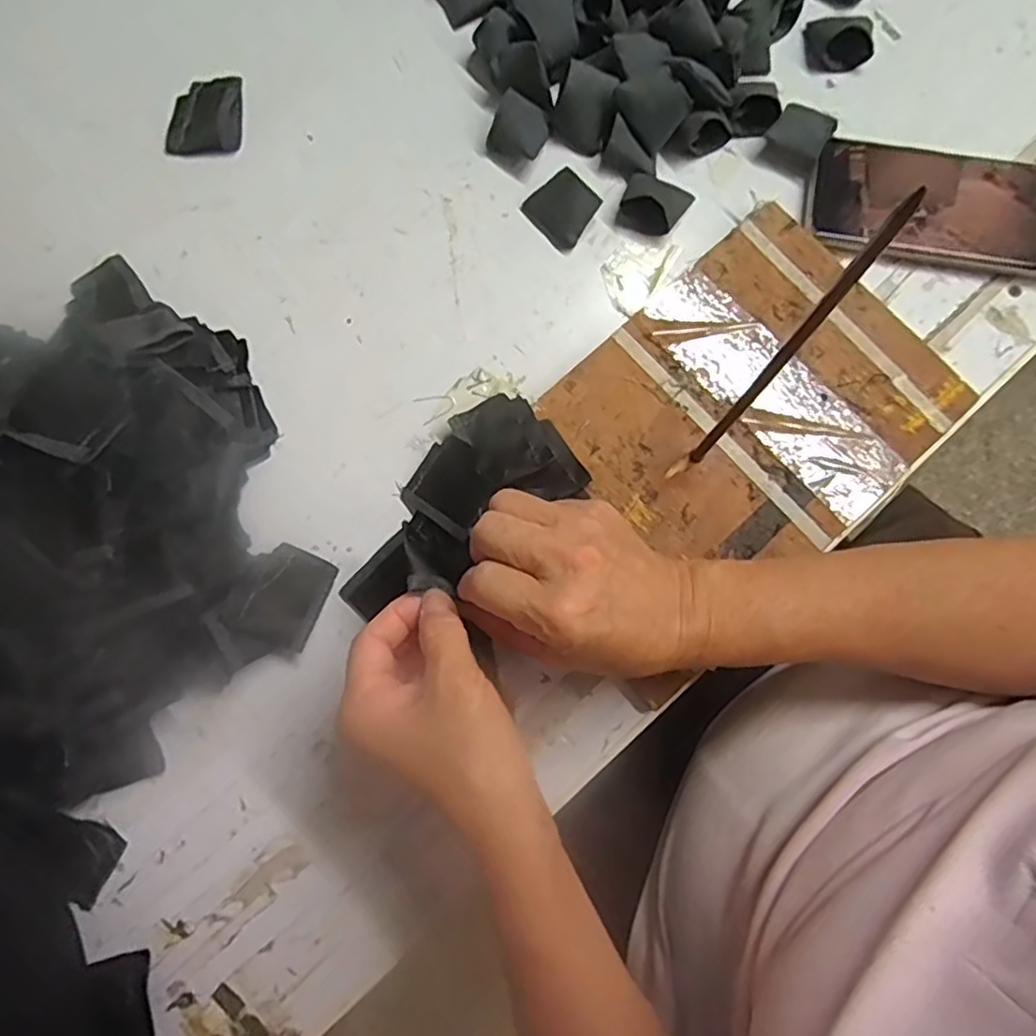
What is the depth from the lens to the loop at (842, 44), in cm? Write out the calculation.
Edges: (803, 44), (874, 44)
Physical size parallel to the image plane ≈ 4.7 cm
Size in pixels = 874 − 803 = 71 px
Focal length ≈ 660 px
Depth = focal length × physical size ÷ size in pixels = 660 × 4.7 ÷ 71 = 43.7 cm
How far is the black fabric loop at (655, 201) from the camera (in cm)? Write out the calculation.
Edges: (627, 183), (688, 210)
Physical size parallel to the image plane ≈ 4.2 cm
Size in pixels = √((688 − 627)² + (210 − 183)²) = 67 px
Depth = focal length × physical size ÷ size in pixels = 660 × 4.2 ÷ 67 = 41.4 cm
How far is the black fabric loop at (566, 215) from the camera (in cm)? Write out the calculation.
Edges: (529, 195), (577, 243)
Physical size parallel to the image plane ≈ 4.3 cm
Size in pixels = √((577 − 529)² + (243 − 195)²) = 68 px
Depth = focal length × physical size ÷ size in pixels = 660 × 4.3 ÷ 68 = 41.7 cm
